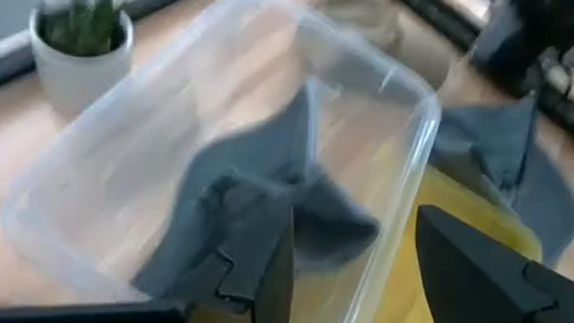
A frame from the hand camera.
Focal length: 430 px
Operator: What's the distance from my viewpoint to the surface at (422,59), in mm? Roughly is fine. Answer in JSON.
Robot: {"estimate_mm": 537}
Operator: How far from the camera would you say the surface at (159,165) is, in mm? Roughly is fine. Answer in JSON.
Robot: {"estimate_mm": 408}
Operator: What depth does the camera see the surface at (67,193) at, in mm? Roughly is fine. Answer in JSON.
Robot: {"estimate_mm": 371}
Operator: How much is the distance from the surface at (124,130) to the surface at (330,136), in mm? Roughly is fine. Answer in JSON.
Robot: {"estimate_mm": 211}
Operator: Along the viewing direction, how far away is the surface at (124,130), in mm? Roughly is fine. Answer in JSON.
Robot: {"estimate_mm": 415}
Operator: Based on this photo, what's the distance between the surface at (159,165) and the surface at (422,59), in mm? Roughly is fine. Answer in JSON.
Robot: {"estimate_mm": 345}
